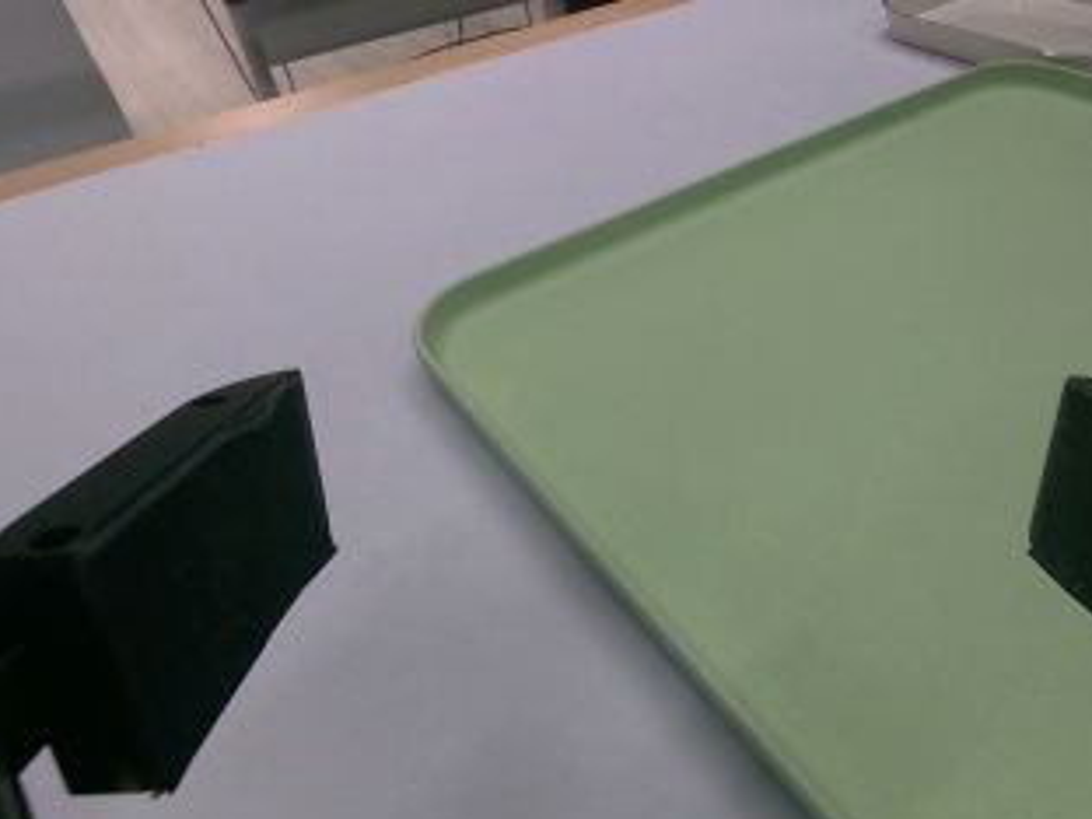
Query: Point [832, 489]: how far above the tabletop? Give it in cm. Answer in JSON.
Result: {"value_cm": 0.0}
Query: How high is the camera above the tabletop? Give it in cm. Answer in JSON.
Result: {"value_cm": 17.6}
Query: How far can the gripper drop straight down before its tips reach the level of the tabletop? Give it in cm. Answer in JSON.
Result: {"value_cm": 9.5}
